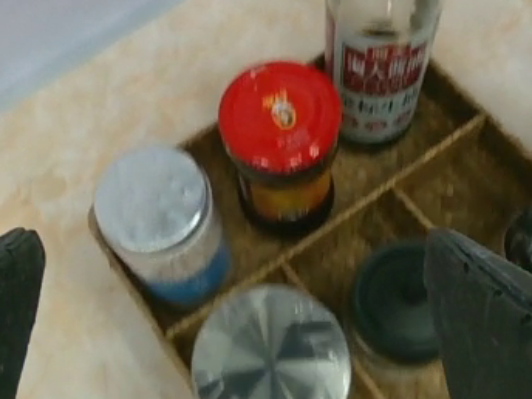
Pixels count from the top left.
Can you estimate how wide the silver shaker near 160,223 actually is? (Unit: inches) Format: JSON Answer: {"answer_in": 2.2}
Estimate the distance between the camera and the silver shaker near 160,223. (Unit: inches) Format: JSON Answer: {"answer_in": 12.8}
